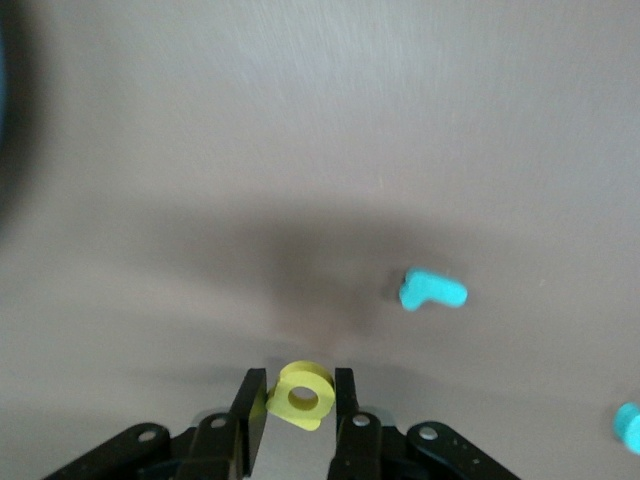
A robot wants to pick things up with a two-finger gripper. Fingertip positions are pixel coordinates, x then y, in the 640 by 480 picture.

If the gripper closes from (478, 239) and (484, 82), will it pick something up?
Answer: No

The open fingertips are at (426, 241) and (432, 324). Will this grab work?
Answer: Yes

